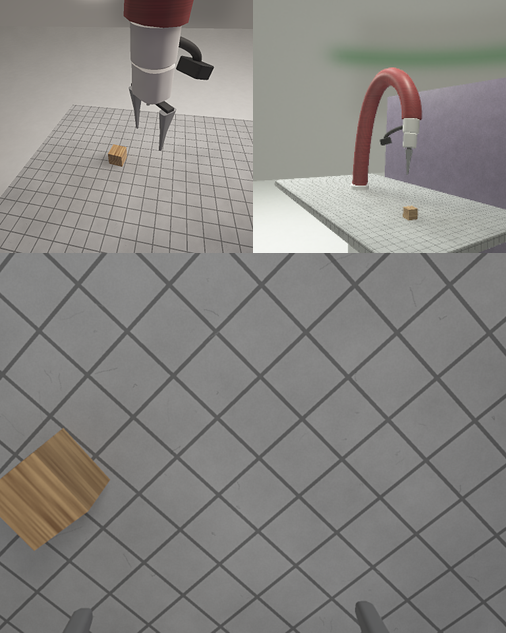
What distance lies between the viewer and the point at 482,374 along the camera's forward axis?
0.756 ft

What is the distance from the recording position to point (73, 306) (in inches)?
8.74

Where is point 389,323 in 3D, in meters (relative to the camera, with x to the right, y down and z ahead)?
(0.060, -0.053, 0.223)

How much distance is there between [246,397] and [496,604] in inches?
6.93

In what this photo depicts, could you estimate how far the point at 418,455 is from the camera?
24.4cm

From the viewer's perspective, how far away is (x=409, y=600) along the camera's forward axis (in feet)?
0.891

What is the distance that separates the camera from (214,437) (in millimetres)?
242

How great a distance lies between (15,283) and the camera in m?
0.219

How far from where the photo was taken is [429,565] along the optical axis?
264 millimetres

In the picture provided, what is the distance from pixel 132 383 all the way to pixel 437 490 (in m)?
0.158

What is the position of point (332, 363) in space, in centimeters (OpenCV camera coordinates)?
(3.6, -3.6, 22.9)

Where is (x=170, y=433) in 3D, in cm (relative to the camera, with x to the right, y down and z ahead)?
(-4.0, -0.4, 24.2)

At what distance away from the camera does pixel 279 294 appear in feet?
0.720

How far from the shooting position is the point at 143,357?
22.9 centimetres

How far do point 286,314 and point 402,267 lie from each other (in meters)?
0.052
